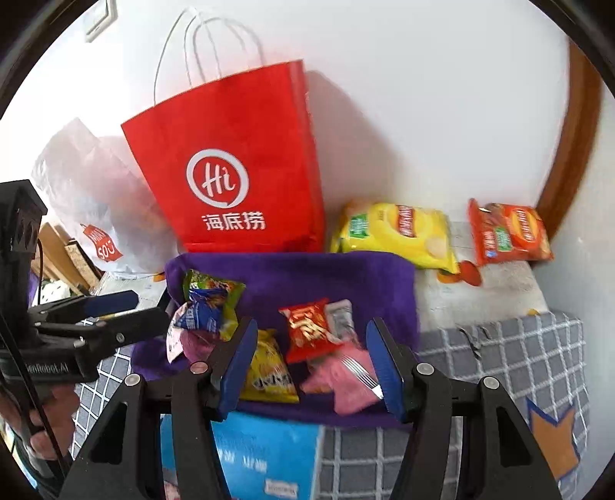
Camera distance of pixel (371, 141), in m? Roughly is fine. Estimated at 0.30 meters.
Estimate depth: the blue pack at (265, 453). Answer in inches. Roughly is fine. Depth: 5 inches.
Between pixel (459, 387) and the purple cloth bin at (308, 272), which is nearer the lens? Going with pixel (459, 387).
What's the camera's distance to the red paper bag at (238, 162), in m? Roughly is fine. 0.23 meters, roughly.
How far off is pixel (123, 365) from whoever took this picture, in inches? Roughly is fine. 10 inches.
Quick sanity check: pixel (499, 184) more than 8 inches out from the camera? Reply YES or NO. YES
